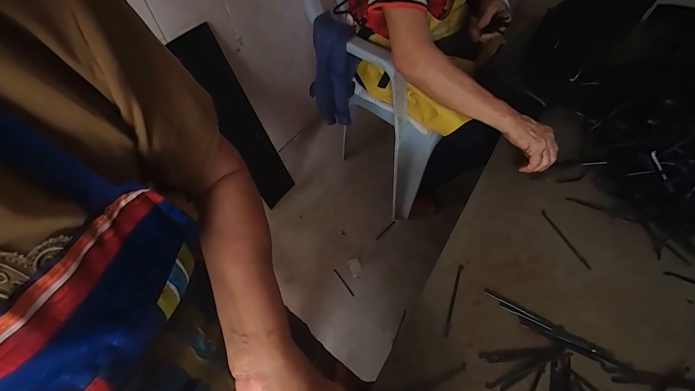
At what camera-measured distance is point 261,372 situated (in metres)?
0.257

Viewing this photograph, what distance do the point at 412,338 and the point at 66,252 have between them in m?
0.405

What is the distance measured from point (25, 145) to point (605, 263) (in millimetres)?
669

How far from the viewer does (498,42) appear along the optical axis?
2.255 ft

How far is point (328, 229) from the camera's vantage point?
3.648ft

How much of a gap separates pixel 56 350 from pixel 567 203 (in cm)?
66.9

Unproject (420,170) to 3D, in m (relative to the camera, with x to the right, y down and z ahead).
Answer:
(0.219, -0.075, 0.953)

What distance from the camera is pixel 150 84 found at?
0.241 meters

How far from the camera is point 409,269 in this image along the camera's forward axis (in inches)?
38.63

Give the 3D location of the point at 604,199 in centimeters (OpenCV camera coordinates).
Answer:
(44.7, 0.7, 55.4)

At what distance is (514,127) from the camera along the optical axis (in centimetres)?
56.4

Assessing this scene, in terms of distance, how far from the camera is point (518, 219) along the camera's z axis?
531 millimetres

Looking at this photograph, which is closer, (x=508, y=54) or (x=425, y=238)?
(x=508, y=54)

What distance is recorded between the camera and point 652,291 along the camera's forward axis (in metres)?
0.471

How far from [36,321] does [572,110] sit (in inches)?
34.65

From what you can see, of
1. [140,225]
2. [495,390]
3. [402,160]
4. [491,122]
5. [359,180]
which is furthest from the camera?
[359,180]

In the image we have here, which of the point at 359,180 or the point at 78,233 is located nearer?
the point at 78,233

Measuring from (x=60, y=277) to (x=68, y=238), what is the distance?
0.021 m

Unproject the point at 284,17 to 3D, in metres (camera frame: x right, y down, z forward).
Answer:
(-0.193, -0.545, 0.978)

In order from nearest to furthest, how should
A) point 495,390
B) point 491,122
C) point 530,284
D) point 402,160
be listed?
point 495,390, point 530,284, point 491,122, point 402,160

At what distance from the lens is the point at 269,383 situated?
252 millimetres

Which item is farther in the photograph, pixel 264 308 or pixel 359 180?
pixel 359 180

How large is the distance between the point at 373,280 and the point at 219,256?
29.55 inches
